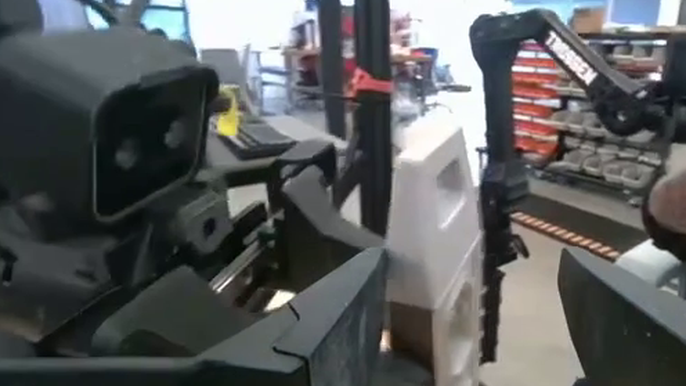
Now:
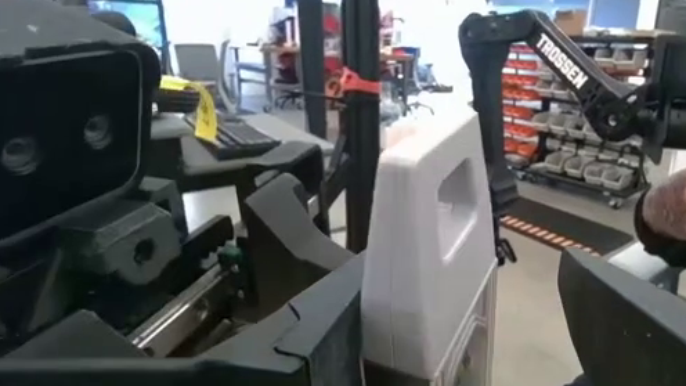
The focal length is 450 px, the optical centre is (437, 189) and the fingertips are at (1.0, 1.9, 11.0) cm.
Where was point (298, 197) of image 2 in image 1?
[321, 185]
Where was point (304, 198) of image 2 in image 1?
[325, 186]
